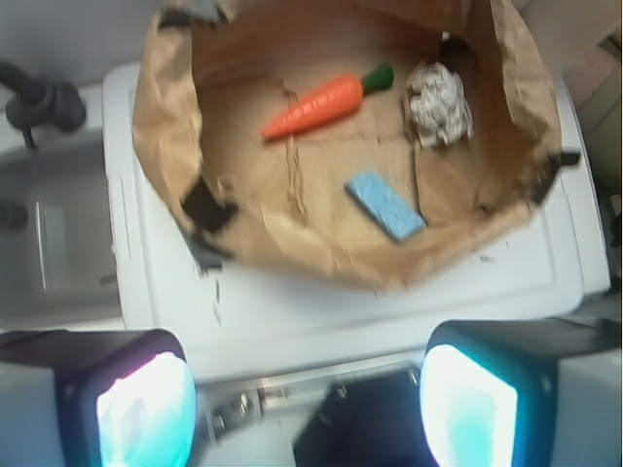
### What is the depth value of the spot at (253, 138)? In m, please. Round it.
Depth: 0.28 m.

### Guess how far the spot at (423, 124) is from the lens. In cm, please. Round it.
Its depth is about 25 cm.

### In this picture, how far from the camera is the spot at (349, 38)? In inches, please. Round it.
The camera is 11 in from the spot at (349, 38).

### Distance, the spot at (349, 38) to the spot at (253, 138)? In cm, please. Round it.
12 cm or so.

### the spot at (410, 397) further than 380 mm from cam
no

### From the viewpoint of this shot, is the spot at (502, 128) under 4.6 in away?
no

